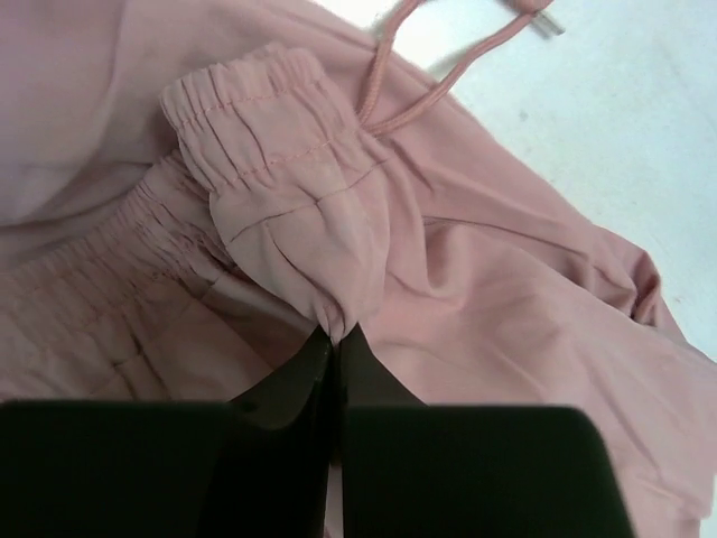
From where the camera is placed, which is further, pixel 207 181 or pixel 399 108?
pixel 399 108

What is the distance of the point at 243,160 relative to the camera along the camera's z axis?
0.14 meters

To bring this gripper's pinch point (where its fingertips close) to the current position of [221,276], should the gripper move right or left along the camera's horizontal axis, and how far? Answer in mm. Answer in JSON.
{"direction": "left", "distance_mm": 43}

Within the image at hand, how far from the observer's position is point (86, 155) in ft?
0.48

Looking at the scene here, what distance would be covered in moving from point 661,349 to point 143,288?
234 mm

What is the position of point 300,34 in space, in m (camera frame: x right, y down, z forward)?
(-0.022, -0.092, 0.166)

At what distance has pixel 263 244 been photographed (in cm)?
13.6

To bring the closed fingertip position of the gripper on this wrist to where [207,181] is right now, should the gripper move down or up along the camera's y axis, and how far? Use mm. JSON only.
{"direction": "up", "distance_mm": 47}

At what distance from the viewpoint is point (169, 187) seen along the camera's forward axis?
153 mm

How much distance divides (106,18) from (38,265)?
3.43 inches

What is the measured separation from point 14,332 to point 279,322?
0.09 metres

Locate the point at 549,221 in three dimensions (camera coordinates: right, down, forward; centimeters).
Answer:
(9.3, -2.7, 21.3)

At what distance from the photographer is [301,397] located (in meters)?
0.08

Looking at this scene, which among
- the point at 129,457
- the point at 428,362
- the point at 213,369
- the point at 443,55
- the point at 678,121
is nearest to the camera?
the point at 129,457

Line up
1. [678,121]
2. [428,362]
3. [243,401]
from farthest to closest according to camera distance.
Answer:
1. [678,121]
2. [428,362]
3. [243,401]

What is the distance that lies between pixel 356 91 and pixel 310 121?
0.145ft

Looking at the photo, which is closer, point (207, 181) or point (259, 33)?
point (207, 181)

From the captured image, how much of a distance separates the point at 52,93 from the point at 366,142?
0.11 m

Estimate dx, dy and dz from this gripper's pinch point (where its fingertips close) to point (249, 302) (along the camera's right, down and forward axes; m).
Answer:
(-0.033, -0.007, 0.008)

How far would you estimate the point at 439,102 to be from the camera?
189 millimetres

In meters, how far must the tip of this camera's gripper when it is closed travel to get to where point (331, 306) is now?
0.02

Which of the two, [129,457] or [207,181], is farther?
[207,181]

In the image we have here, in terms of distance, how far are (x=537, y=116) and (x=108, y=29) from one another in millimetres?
192

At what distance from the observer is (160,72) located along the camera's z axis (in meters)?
0.15

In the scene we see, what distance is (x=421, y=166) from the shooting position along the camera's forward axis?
0.623ft

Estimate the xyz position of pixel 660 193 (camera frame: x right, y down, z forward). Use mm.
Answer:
(182, -50, 262)

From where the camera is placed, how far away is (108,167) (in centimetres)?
15.2
